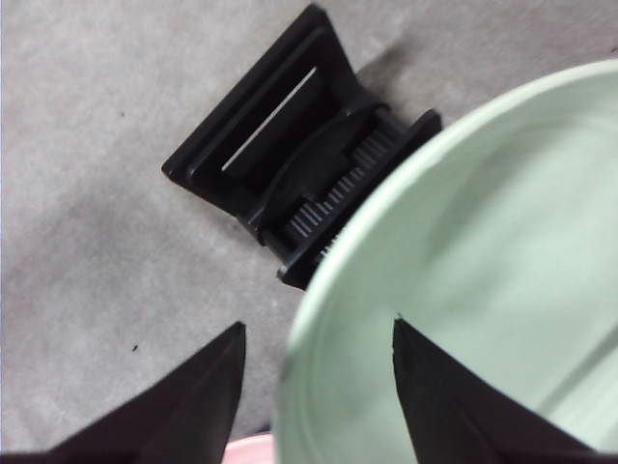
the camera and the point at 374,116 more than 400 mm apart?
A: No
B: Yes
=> A
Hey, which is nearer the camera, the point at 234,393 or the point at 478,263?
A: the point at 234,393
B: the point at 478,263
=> A
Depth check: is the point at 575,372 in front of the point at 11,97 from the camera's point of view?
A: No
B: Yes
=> B
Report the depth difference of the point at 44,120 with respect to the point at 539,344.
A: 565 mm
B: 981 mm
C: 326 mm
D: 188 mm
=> D
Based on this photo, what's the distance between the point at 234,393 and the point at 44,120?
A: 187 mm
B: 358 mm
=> B
